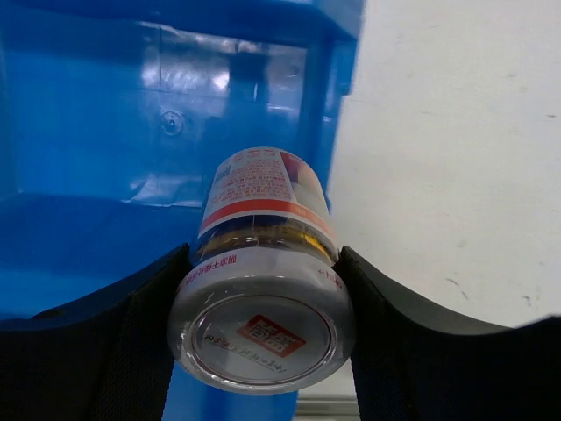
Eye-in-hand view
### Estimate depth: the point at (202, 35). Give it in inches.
9.1 in.

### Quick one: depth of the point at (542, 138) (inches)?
11.1 in.

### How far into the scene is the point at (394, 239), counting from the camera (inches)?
11.9 in.

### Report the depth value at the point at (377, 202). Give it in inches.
11.4 in.

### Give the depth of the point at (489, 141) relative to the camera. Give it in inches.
11.0 in.

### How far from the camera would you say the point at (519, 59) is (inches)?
10.2 in.

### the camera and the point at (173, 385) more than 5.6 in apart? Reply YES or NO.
YES.

